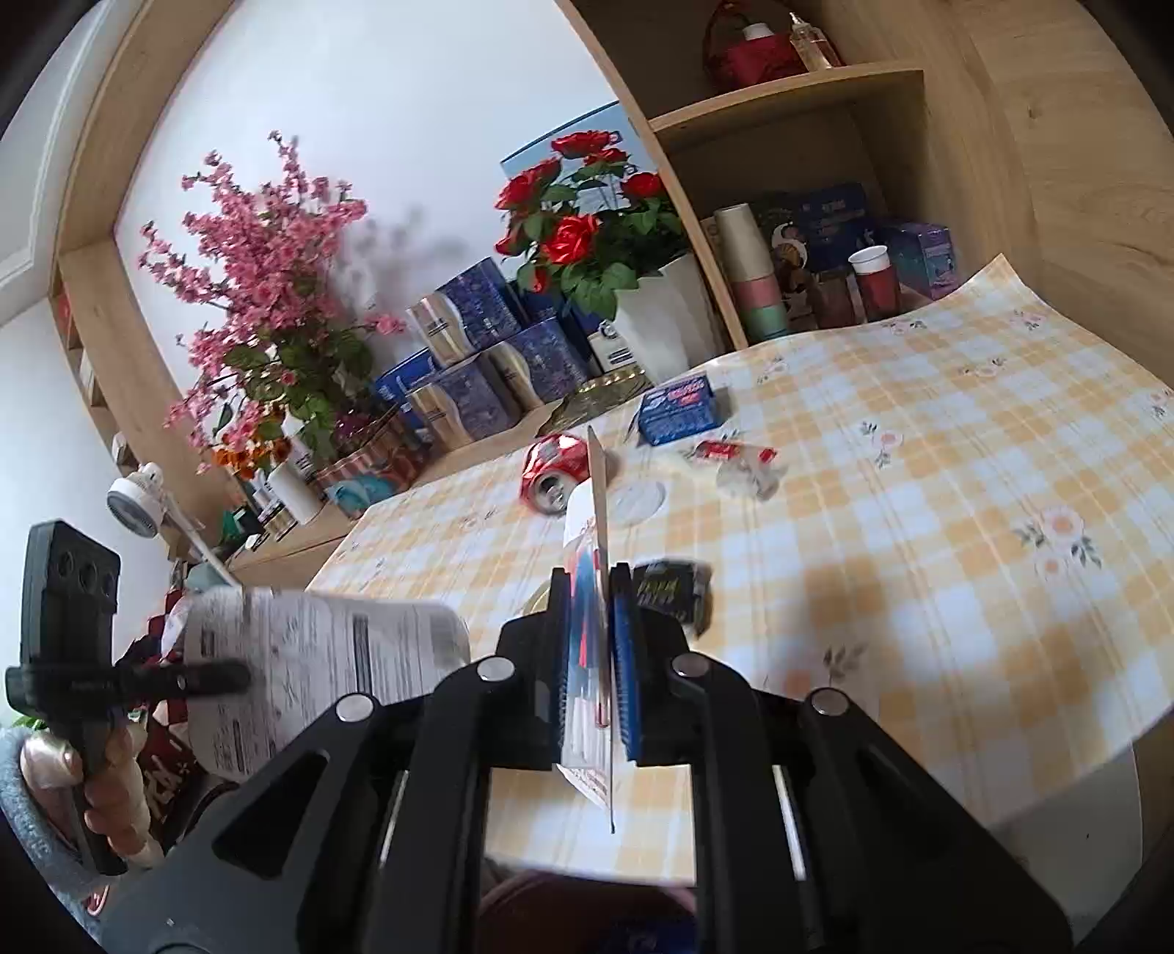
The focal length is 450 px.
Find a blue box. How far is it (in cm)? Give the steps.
Pixel: (682, 409)
Endpoints: (638, 423), (715, 398)
Span in pixels = sqrt((715 - 638)**2 + (423 - 398)**2) = 81 px
True span ~ 8.9 cm
Distance = focal length * true span / span in pixels = 450 * 8.9 / 81 = 49.4 cm
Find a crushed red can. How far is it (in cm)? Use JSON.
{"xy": [556, 468], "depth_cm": 45.7}
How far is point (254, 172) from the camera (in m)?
0.84
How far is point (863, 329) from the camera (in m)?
0.51
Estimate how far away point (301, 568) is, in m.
1.14
